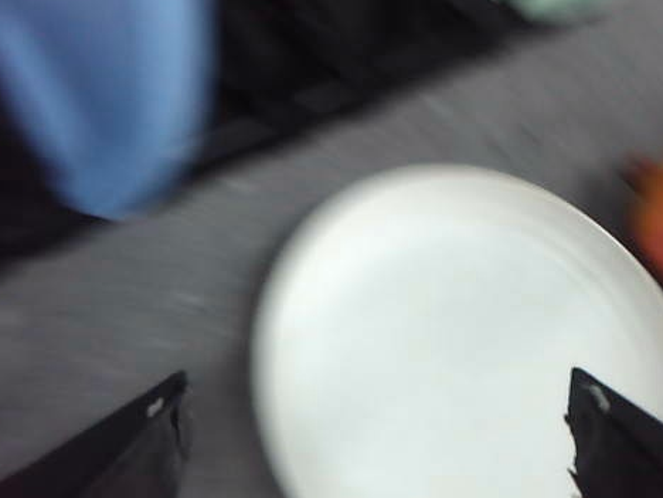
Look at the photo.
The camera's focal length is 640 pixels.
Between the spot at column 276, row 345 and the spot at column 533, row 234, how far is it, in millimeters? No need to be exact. 144mm
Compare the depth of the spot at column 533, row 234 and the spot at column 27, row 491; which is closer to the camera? the spot at column 27, row 491
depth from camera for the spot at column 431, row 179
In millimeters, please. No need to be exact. 324mm
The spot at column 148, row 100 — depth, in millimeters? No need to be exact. 215mm
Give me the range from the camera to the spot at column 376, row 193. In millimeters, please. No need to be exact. 318mm
